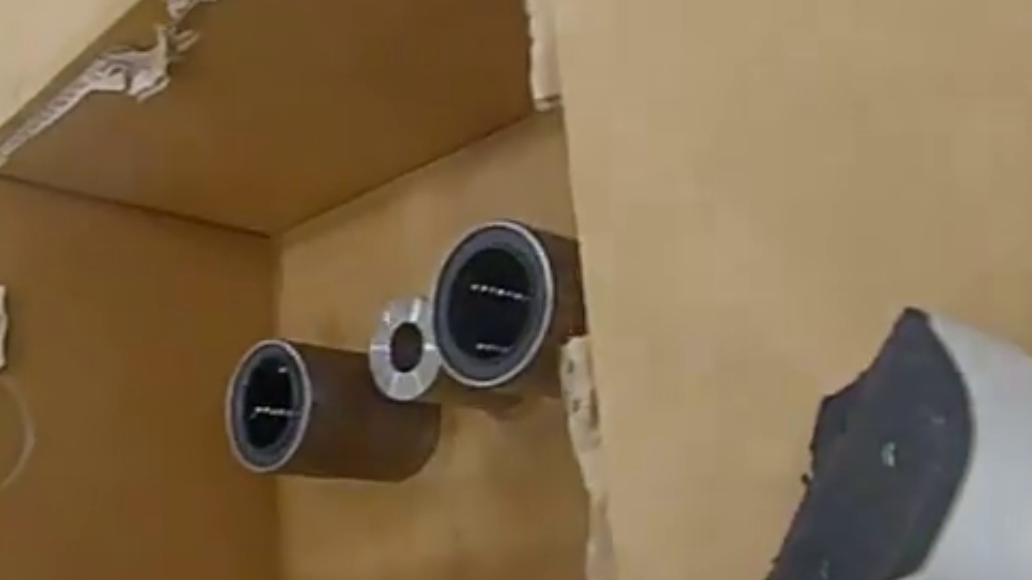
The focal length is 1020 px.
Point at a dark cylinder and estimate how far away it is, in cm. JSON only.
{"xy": [307, 407], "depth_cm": 36.8}
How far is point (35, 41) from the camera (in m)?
0.373
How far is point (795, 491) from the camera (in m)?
0.143
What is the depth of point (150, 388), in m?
0.455
